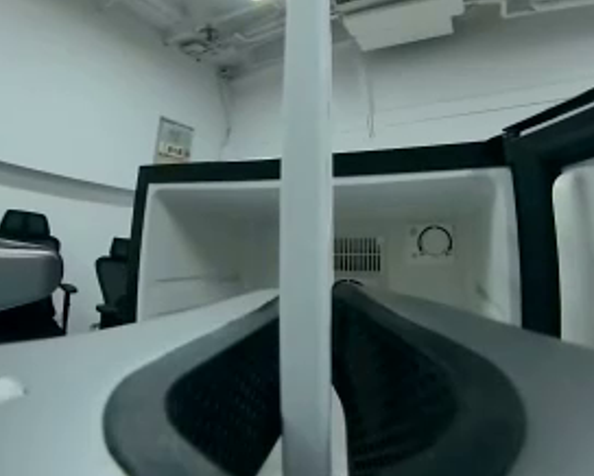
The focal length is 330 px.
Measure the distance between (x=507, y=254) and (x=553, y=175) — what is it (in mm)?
83

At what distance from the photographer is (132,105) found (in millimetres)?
2692

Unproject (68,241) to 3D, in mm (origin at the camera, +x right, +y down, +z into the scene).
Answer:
(-1793, 121, 2442)

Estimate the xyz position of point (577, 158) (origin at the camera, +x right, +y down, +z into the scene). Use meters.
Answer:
(0.155, -0.033, 0.143)

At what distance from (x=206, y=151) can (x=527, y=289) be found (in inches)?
143.45

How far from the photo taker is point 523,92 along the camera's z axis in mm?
2091

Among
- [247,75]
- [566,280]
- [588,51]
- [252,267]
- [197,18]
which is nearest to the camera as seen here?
[566,280]

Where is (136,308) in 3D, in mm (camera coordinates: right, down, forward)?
(-184, 88, 383)

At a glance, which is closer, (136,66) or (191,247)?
(191,247)

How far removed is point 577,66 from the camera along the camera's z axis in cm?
182.9

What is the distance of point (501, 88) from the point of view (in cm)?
217.8

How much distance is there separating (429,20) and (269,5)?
1.479 meters

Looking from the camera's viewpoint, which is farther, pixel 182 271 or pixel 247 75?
pixel 247 75

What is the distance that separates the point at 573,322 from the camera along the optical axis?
0.154 m

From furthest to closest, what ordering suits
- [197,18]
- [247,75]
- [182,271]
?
1. [247,75]
2. [197,18]
3. [182,271]

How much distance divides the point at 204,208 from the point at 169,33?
3.298 meters

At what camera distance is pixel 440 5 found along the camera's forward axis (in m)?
1.887

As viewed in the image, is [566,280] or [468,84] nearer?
[566,280]

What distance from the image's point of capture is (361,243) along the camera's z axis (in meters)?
0.481

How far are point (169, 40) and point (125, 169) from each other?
135.3cm

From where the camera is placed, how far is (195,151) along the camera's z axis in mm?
3384

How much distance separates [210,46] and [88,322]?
2.795 metres

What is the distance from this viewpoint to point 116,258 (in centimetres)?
212.5
